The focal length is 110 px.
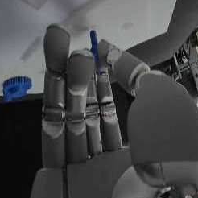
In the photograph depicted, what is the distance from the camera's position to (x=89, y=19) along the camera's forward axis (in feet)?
0.37

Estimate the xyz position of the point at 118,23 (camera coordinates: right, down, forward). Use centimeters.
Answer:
(2.5, -8.5, 13.7)

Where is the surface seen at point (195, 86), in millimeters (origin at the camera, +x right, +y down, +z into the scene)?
(1161, -102, 976)

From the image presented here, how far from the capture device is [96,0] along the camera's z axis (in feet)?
0.30

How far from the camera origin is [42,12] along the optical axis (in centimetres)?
8.5

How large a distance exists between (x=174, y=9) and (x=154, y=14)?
47mm

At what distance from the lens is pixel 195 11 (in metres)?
0.13

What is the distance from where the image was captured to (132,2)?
0.334 ft

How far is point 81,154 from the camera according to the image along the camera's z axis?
0.09m

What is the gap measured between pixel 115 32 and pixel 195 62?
133.0 centimetres

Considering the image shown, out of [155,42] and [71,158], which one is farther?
[155,42]

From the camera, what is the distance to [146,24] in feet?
0.50

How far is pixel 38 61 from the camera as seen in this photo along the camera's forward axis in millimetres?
162

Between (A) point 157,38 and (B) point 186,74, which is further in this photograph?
(B) point 186,74

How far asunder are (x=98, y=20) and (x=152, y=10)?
0.08m

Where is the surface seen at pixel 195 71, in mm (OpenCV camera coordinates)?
(1121, -249, 926)

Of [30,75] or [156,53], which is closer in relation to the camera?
[30,75]

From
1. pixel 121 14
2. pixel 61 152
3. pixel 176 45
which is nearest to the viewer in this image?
pixel 61 152

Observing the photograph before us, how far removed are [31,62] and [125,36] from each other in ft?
0.54

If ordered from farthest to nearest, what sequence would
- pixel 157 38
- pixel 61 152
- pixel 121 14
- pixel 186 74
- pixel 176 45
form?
pixel 186 74 > pixel 176 45 > pixel 157 38 > pixel 121 14 > pixel 61 152

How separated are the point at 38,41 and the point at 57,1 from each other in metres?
0.06

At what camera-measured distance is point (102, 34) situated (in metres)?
0.15

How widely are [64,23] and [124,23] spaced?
3.36 inches
